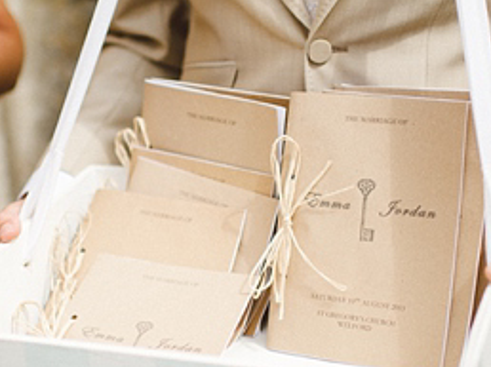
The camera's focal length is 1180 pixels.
Grasp planning: width of the twine bow seen at (286, 223)? (in millimetres)
=> Close to 70 mm.
In the real world, how wide is the stack of programs seen at (385, 229)? (in millimetres)
=> 155 mm wide.
Next, the distance between the stack of programs seen at (385, 229) and the twine bow seen at (286, 223). (in millimetres)
=> Around 83 mm.
Ignoring perspective, which is bigger, the twine bow seen at (286, 223) or the stack of programs seen at (385, 229)?
=> bigger is the stack of programs
Estimate the camera's range to the twine bow seen at (286, 223). (in millimetres)
=> Maybe 1000 mm.
